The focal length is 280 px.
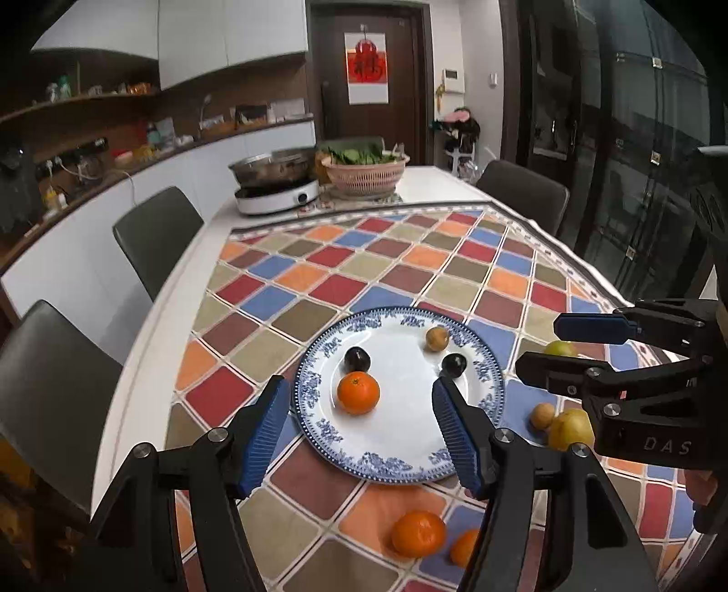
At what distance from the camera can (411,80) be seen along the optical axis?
1.74 metres

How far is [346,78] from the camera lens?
1665 millimetres

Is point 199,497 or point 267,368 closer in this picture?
point 199,497

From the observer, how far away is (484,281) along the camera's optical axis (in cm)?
42.0

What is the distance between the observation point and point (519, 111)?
129.7cm

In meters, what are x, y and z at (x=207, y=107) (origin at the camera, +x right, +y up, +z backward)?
(-1.128, 1.483, -1.422)

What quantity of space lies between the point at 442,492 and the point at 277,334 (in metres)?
0.27

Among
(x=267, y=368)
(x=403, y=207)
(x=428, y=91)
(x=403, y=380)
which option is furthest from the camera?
(x=428, y=91)

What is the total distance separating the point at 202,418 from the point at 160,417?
0.210 feet

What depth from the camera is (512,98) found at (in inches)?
49.14

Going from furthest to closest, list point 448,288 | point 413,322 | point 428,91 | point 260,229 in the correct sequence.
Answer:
point 428,91 → point 260,229 → point 448,288 → point 413,322

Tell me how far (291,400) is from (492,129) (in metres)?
2.15

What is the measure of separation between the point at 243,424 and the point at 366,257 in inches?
16.80

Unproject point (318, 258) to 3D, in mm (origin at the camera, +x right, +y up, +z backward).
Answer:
(-77, 92, -497)

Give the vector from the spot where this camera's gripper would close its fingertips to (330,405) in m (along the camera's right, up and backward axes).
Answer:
(-0.030, -0.060, -0.133)

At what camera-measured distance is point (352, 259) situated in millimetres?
487

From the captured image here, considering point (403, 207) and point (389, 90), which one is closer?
point (403, 207)

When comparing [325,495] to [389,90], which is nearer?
[325,495]

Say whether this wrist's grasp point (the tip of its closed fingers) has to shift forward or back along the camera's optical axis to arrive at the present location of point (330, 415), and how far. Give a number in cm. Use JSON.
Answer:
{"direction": "forward", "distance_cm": 12.3}

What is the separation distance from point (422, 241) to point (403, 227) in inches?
2.89

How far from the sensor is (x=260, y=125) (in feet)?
4.94

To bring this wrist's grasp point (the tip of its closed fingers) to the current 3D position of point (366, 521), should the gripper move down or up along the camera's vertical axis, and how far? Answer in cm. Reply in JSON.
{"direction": "down", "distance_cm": 13.8}

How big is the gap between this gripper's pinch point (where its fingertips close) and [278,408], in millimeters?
42

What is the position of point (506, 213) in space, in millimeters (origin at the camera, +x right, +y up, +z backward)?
(396, 261, -658)

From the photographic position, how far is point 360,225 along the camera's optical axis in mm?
604

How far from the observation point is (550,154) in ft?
5.15

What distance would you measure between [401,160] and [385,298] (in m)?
0.54
